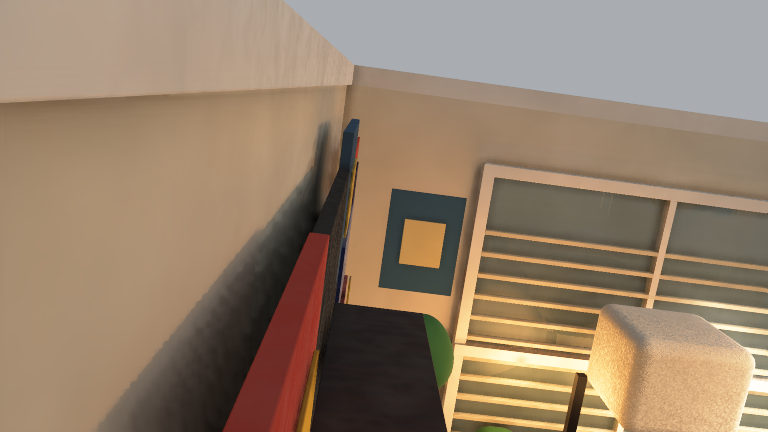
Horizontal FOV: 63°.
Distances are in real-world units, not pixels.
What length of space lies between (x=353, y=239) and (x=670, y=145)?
138.5cm

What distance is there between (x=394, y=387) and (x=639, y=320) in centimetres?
171.6

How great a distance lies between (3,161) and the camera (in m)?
0.193

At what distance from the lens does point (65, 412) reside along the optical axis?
262mm

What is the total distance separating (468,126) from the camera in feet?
8.433

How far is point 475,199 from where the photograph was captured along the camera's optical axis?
263.5cm

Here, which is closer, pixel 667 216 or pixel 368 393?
pixel 368 393

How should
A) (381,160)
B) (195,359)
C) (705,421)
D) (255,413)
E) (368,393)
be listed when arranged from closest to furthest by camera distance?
1. (255,413)
2. (195,359)
3. (368,393)
4. (705,421)
5. (381,160)

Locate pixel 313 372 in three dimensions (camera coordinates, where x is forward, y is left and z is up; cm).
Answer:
(59.7, 6.8, -15.0)

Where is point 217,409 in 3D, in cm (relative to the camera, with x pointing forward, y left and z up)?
(60.8, 16.3, -18.9)

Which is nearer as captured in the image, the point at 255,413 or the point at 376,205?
the point at 255,413

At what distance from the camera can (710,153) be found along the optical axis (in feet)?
8.557

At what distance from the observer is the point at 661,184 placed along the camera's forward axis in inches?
103.65

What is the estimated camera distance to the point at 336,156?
2.427 metres

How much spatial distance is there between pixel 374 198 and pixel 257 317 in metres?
1.839

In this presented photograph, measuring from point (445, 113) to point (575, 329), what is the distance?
3.591 ft

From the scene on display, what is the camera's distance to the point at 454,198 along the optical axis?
8.630ft

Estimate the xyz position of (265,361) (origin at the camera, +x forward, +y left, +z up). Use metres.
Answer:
(0.389, 0.074, -0.091)

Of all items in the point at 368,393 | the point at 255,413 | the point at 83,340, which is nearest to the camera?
the point at 83,340

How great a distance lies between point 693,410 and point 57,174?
91.37 inches

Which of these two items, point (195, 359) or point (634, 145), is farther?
point (634, 145)

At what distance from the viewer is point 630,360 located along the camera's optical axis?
2.130 metres

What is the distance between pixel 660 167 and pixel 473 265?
886 millimetres
